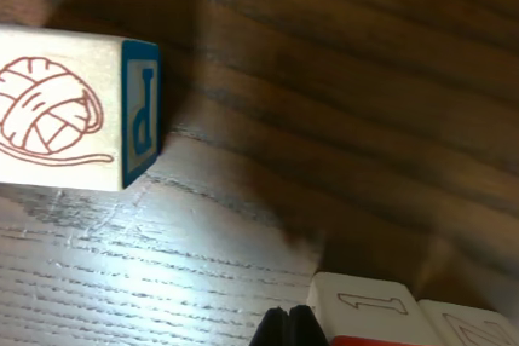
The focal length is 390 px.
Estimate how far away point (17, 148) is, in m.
0.07
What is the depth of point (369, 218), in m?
0.12
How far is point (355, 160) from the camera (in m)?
0.11
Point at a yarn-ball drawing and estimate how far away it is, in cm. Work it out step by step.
Pixel: (52, 104)
Edges: (36, 162), (72, 72)
Apparent span = √((72 − 36)² + (162 − 72)²) = 97 px
Real span ≈ 1.9 cm
Depth = focal length × real span ÷ apparent span = 390 × 1.9 ÷ 97 = 7.6 cm
